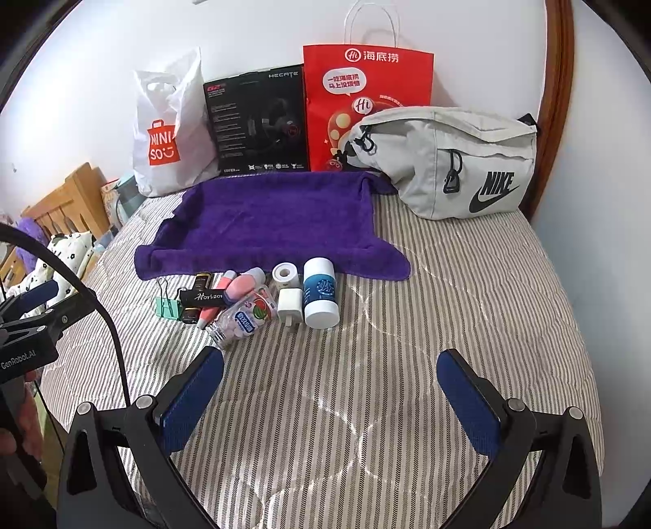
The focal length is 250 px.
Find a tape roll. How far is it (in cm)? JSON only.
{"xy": [286, 275], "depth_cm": 29.0}
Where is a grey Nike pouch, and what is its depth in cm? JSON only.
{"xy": [452, 163], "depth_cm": 30.4}
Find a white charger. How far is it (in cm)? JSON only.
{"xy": [290, 305], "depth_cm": 25.8}
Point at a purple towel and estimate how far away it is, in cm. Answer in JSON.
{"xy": [269, 224], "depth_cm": 38.0}
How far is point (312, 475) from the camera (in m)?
0.166
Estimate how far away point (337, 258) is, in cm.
29.4
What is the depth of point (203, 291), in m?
0.269
